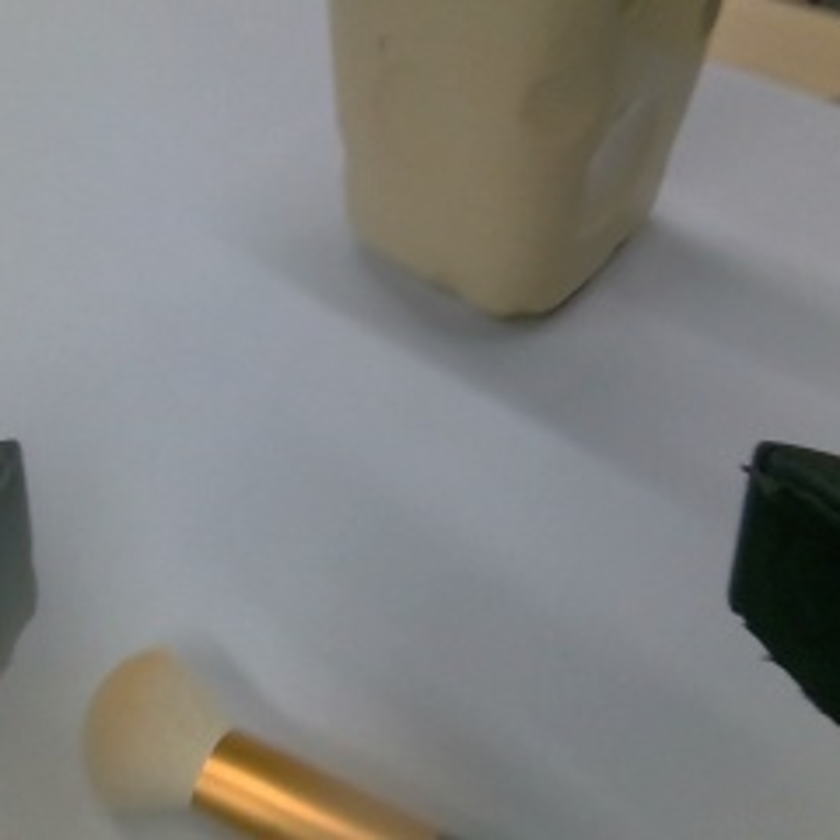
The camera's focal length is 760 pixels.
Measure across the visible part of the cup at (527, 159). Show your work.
True size ≈ 9.2 cm
Edges: (344, 159), (666, 159)
Apparent size = 666 − 344 = 322 px
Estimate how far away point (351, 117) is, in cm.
21.2
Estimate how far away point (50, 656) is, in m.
0.19
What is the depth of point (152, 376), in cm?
23.4
